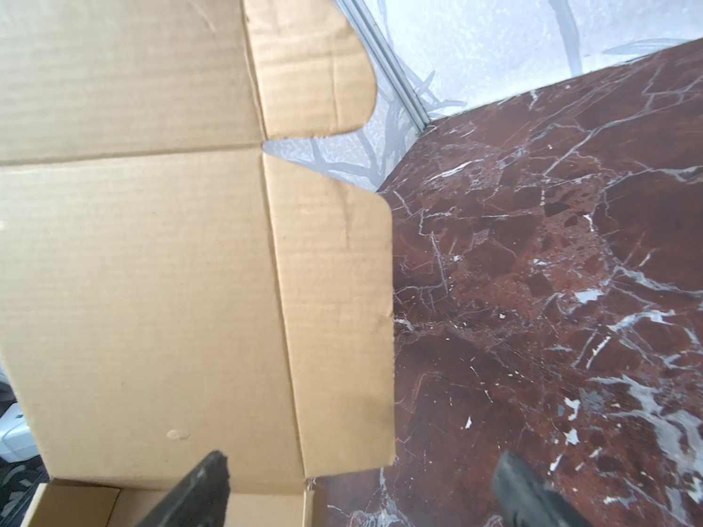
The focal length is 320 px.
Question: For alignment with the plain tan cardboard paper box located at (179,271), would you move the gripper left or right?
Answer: Left

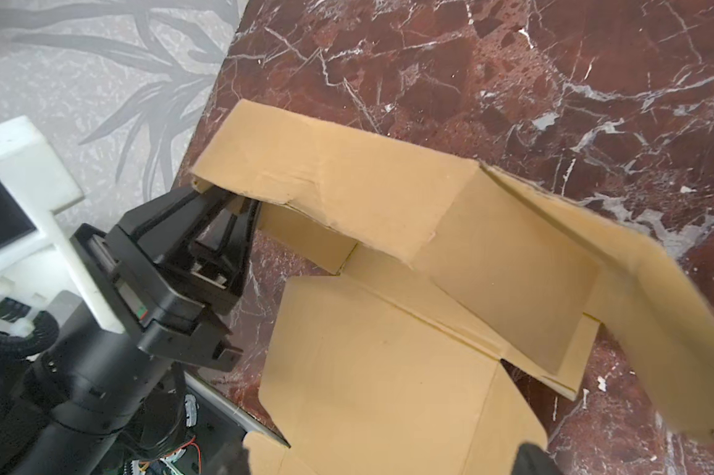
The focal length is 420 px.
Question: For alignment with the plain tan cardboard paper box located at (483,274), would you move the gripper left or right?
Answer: Right

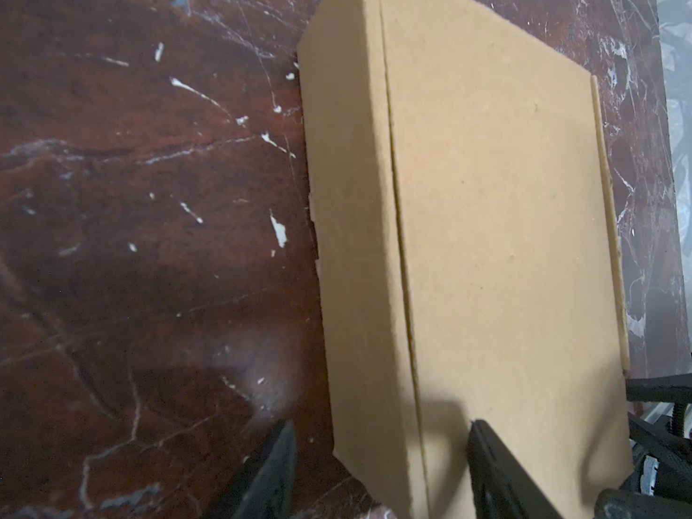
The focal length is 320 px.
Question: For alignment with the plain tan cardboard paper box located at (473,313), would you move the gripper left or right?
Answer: Right

